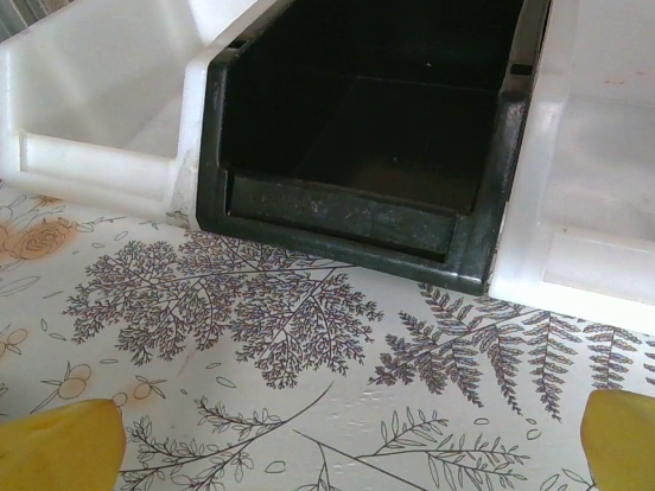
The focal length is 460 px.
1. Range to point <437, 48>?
Around 27.5 centimeters.
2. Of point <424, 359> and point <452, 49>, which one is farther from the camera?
The farther one is point <452, 49>.
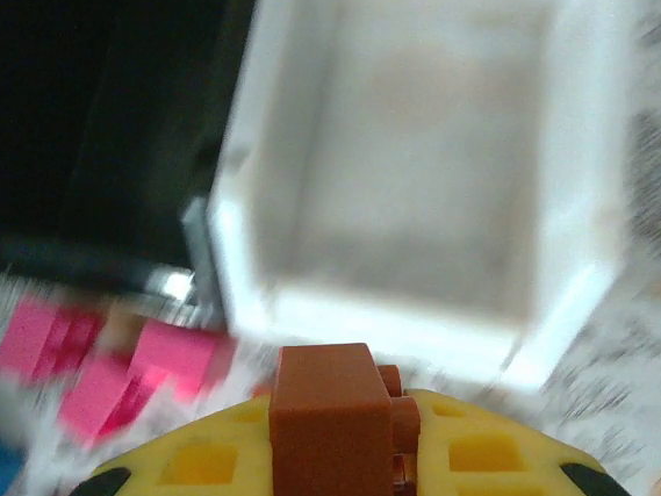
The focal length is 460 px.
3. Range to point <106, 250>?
Around 18.1 centimeters.
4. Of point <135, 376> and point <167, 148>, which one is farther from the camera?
The farther one is point <167, 148>.
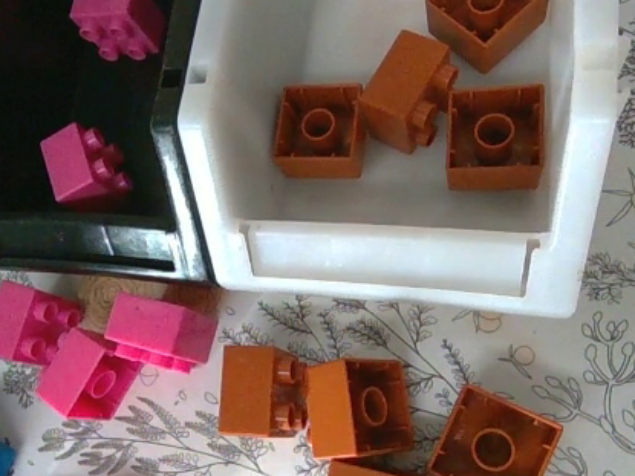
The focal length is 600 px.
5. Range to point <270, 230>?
Around 20.3 centimeters.
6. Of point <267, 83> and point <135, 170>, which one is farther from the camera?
The farther one is point <135, 170>.
